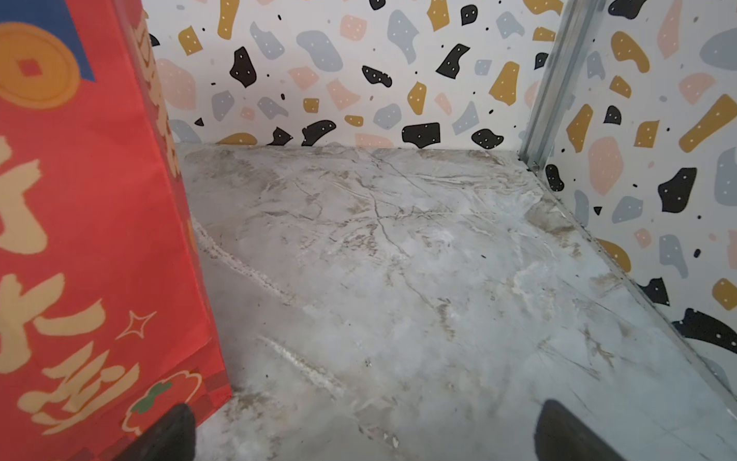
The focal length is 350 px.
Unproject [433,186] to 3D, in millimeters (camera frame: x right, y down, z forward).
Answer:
(74, -47, 397)

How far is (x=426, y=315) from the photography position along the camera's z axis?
0.258 m

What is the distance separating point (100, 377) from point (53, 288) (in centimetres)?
4.1

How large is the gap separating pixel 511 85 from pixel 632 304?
30.9 centimetres

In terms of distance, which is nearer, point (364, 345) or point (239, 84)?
point (364, 345)

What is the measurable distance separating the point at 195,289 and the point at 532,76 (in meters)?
0.487

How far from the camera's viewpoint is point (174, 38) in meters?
0.409

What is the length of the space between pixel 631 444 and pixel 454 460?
0.103m

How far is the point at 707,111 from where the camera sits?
30.0 cm

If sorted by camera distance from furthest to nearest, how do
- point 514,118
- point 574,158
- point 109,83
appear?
point 514,118
point 574,158
point 109,83

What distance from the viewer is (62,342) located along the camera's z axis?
11.7 cm

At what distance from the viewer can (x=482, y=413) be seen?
20.7cm

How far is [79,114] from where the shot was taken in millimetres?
100

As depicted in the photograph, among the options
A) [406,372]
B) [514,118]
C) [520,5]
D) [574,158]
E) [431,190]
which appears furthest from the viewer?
[514,118]

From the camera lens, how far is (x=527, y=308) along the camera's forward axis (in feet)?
0.882

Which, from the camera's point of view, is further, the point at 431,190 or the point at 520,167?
the point at 520,167

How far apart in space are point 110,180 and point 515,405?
0.228 metres

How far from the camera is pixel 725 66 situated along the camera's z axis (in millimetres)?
287

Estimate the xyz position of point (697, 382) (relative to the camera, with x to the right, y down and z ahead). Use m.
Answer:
(0.217, 0.093, 0.233)

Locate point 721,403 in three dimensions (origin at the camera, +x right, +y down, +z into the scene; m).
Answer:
(0.222, 0.102, 0.223)

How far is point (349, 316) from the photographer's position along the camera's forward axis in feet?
0.827

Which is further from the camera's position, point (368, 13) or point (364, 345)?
point (368, 13)

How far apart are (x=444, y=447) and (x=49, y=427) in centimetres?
17.4
